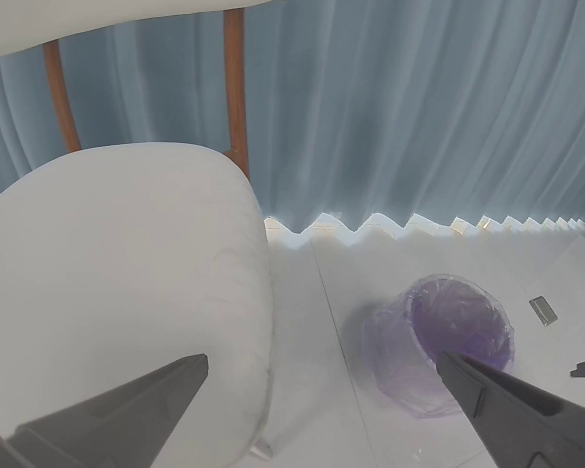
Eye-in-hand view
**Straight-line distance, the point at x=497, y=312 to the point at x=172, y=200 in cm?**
57.1

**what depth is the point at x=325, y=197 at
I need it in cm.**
82.4

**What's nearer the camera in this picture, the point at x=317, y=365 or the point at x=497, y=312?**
point at x=497, y=312

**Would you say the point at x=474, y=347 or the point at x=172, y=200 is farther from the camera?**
point at x=474, y=347

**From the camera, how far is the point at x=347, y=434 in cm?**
41.9

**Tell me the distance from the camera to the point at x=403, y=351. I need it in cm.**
36.0

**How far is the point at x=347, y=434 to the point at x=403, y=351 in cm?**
24.3

